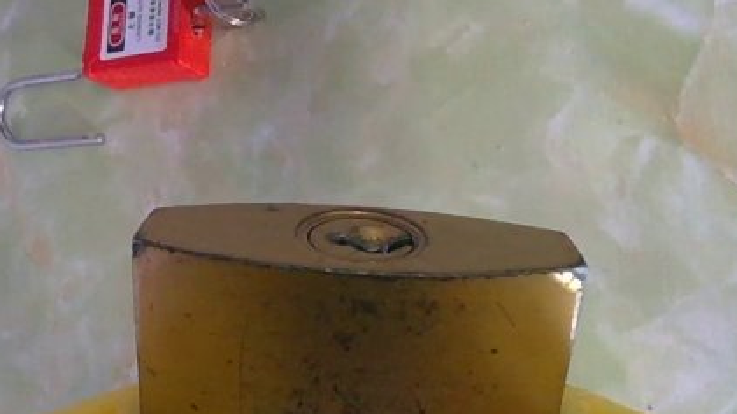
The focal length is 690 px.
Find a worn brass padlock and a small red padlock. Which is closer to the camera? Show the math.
Worn brass padlock: at (353, 369), depth: about 6.8 cm
Small red padlock: at (150, 21), depth: about 25.4 cm
Compare the depths: 6.8 < 25.4
Closer: worn brass padlock
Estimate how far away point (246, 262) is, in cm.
6.8
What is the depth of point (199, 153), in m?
0.261
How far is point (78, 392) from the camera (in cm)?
26.0
